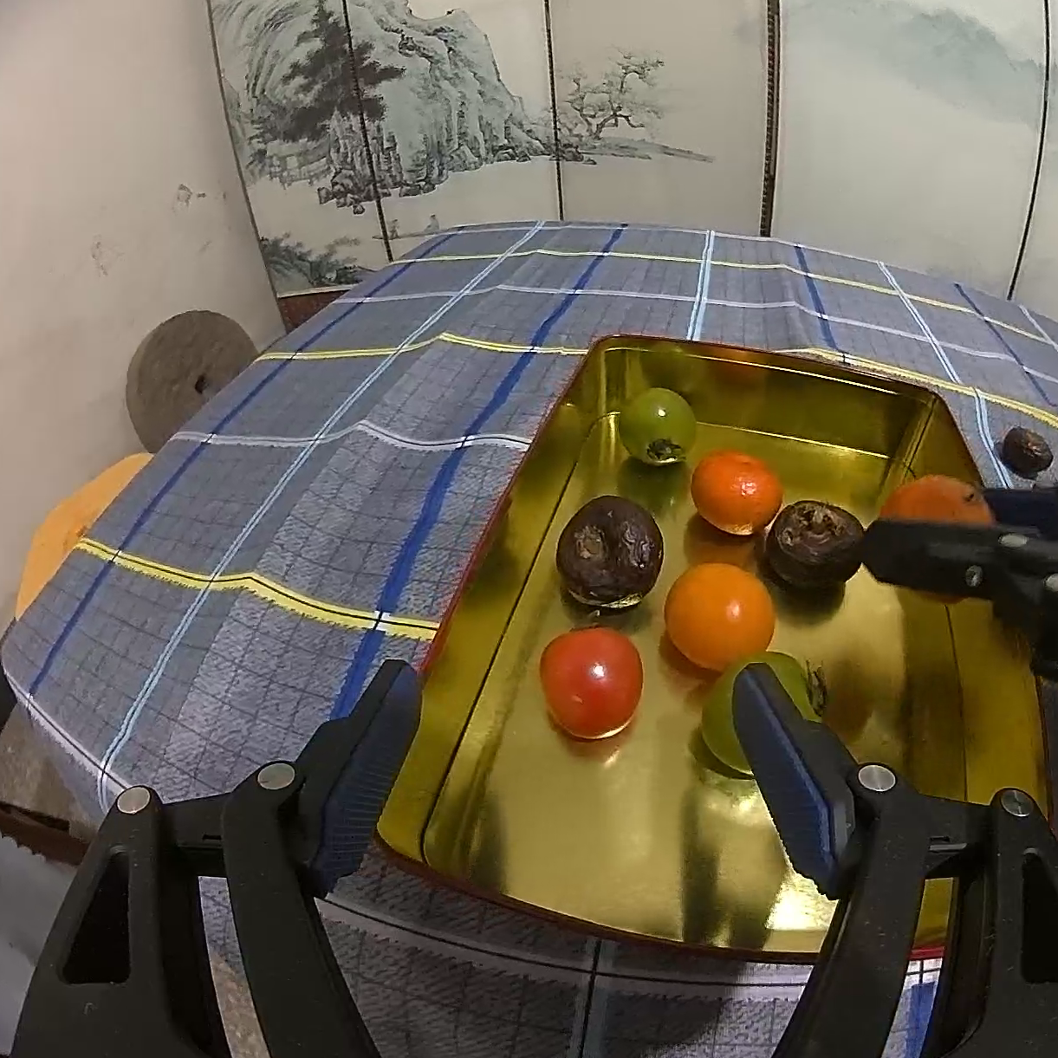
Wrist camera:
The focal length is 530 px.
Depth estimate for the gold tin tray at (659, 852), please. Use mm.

137 mm.

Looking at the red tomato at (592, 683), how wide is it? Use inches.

1.2 in.

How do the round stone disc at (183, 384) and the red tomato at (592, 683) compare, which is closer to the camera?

The red tomato.

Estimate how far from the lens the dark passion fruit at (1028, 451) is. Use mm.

229 mm.

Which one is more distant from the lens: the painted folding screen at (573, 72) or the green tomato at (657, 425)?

The painted folding screen.

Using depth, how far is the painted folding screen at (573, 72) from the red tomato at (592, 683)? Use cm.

116.5 cm.

